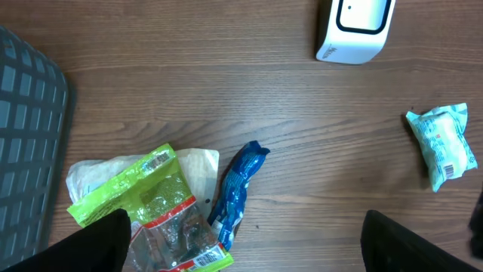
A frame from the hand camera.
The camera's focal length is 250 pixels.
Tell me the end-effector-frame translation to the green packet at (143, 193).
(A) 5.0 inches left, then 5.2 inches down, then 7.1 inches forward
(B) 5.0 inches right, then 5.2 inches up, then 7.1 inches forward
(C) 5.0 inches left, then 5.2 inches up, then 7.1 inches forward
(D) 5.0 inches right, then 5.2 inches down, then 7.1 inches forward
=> (A) 5.0 inches left, then 5.2 inches down, then 7.1 inches forward
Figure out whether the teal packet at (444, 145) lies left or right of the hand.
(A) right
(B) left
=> (A) right
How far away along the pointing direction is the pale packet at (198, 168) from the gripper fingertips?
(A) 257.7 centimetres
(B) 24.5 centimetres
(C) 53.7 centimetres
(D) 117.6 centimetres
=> (B) 24.5 centimetres
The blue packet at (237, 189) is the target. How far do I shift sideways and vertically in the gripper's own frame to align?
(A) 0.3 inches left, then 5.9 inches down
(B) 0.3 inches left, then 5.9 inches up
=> (A) 0.3 inches left, then 5.9 inches down
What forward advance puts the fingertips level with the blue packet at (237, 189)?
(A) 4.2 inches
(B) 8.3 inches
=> (B) 8.3 inches
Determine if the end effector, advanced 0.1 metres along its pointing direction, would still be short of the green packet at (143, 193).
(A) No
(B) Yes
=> (B) Yes
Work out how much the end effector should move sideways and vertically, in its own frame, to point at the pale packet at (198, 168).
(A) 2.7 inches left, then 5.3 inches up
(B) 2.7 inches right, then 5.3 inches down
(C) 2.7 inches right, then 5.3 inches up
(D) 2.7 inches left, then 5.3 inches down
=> (D) 2.7 inches left, then 5.3 inches down
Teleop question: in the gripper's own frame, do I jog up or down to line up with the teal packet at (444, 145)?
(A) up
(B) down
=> (B) down
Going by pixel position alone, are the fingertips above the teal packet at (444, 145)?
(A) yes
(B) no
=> (B) no
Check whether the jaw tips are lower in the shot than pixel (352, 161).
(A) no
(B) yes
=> (B) yes
